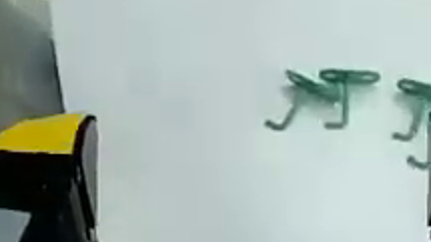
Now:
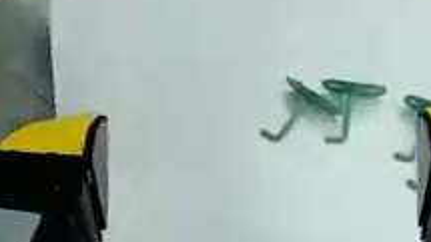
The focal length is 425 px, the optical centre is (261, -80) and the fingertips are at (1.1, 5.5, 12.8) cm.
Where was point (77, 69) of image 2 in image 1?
[80, 81]
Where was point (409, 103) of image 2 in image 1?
[403, 87]
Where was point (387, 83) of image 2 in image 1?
[380, 69]
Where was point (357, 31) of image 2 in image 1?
[347, 26]
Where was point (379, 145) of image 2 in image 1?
[377, 127]
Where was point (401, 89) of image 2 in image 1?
[394, 74]
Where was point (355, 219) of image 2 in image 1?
[359, 198]
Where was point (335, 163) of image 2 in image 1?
[336, 147]
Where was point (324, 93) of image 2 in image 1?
[322, 83]
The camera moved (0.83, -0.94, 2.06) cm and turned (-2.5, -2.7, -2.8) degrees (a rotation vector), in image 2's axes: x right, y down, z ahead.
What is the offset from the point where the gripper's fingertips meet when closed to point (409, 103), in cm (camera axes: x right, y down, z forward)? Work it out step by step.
Match in image 1: (403, 87)
Lens distortion: too large to triangulate
Depth by eye: about 25.3 cm
Right of the camera: about 9.9 cm
Down from the camera: about 12.3 cm
Offset = (right, down, depth) - fingertips = (9.9, 12.3, 25.3) - (1.1, 5.5, 12.8) = (8.8, 6.8, 12.5) cm
Would closing now pinch that exact spot? no
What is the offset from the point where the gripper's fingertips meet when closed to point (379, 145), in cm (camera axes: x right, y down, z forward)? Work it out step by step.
Match in image 1: (377, 127)
Lens distortion: too large to triangulate
Depth by eye: about 23.8 cm
Right of the camera: about 7.6 cm
Down from the camera: about 14.5 cm
Offset = (right, down, depth) - fingertips = (7.6, 14.5, 23.8) - (1.1, 5.5, 12.8) = (6.5, 9.0, 11.0) cm
Would closing now pinch that exact spot? no
